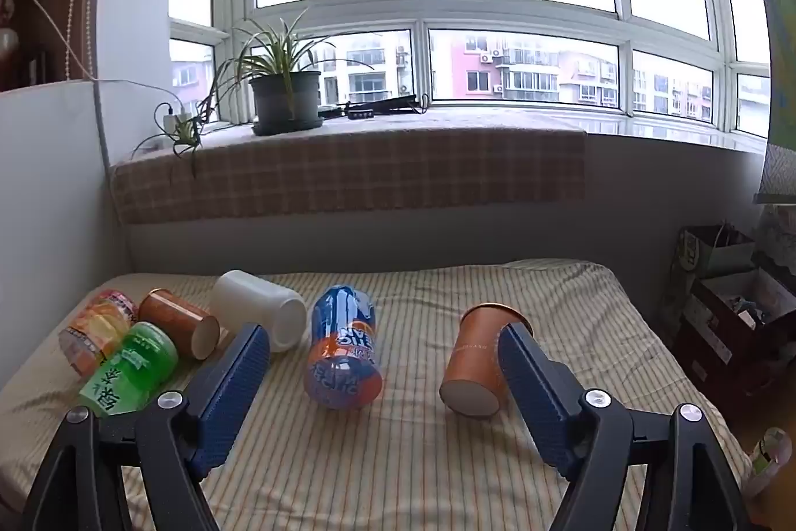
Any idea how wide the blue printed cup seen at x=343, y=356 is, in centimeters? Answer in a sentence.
The breadth of the blue printed cup seen at x=343, y=356 is about 5.3 cm.
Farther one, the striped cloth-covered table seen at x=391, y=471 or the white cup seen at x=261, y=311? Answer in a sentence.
Given the striped cloth-covered table seen at x=391, y=471 and the white cup seen at x=261, y=311, the farther one from the lens is the white cup.
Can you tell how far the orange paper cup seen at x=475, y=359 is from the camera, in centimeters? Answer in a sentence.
The orange paper cup seen at x=475, y=359 lies at roughly 25.5 cm from the camera.
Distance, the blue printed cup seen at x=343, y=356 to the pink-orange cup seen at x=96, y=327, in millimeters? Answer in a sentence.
Going straight from the blue printed cup seen at x=343, y=356 to the pink-orange cup seen at x=96, y=327 covers 268 mm.
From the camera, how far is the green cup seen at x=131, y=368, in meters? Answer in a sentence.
The estimated depth of the green cup seen at x=131, y=368 from the camera is 0.251 m.
